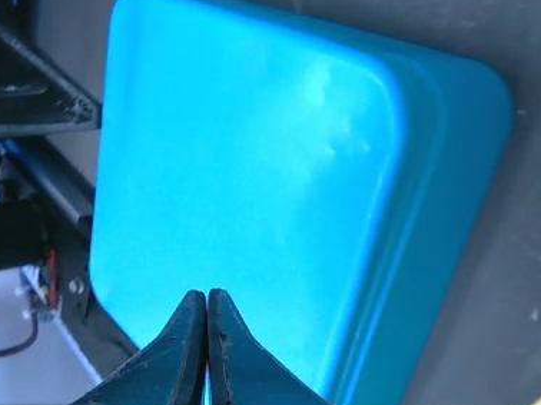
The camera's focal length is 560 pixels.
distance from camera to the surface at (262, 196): 217 millimetres
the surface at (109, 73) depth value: 289 millimetres
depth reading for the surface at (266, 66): 206 millimetres
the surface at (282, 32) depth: 202 millimetres
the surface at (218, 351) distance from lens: 98 millimetres
